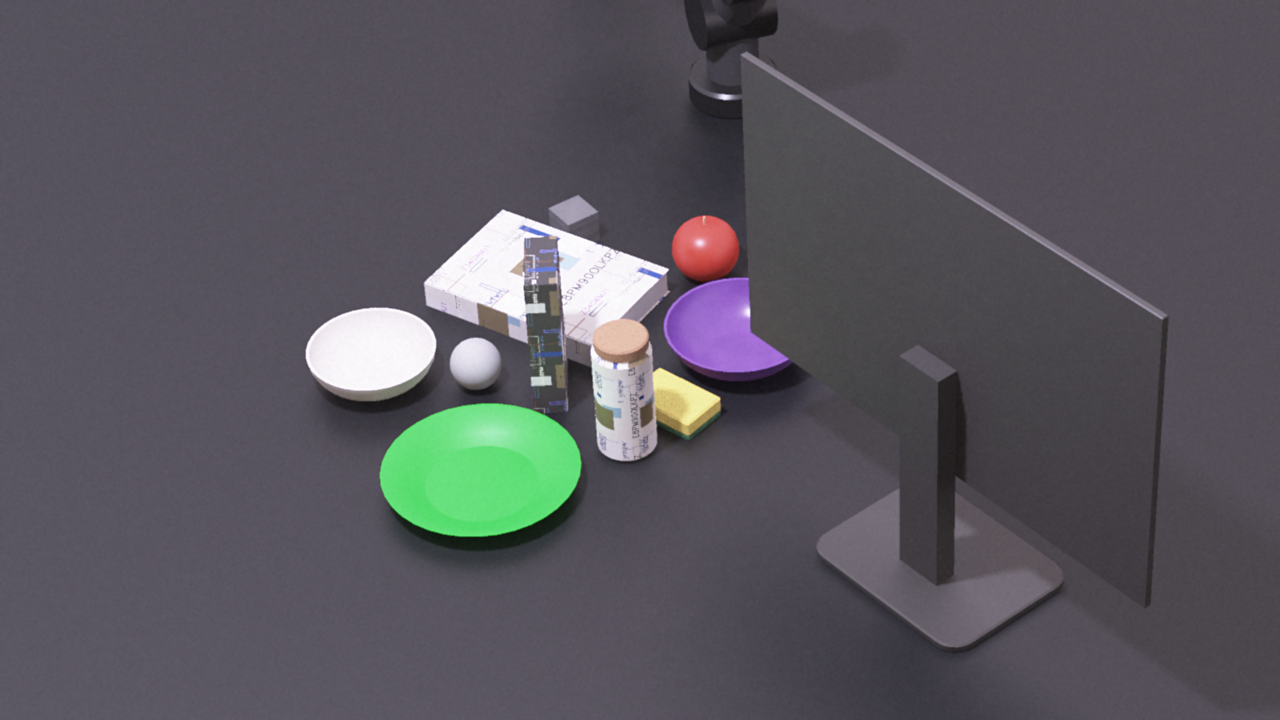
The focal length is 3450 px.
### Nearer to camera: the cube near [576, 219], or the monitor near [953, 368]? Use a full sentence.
When the cube near [576, 219] and the monitor near [953, 368] are compared by distance to the camera, the closer is the monitor.

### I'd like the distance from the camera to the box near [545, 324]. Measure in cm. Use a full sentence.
The estimated depth of the box near [545, 324] from the camera is 369 centimetres.

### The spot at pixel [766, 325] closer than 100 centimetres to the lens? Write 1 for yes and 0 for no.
0

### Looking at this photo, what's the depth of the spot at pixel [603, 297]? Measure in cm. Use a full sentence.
The spot at pixel [603, 297] lies at roughly 387 centimetres from the camera.

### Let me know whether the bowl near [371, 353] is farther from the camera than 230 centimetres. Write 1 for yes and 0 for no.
1

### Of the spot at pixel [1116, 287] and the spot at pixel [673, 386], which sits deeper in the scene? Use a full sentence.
Measured from the camera, the farther of the spot at pixel [1116, 287] and the spot at pixel [673, 386] is the spot at pixel [673, 386].

